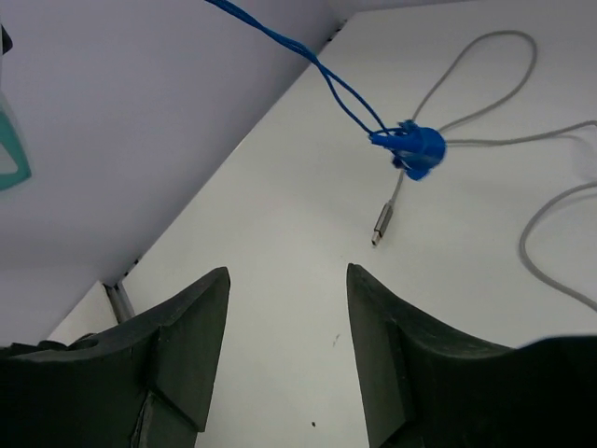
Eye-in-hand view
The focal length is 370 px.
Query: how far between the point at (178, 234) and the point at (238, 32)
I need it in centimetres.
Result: 39.8
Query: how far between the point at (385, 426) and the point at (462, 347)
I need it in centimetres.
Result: 3.1
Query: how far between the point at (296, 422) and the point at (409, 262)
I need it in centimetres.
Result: 18.7
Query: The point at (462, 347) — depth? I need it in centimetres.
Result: 6.8
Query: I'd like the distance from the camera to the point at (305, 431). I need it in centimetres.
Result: 33.2
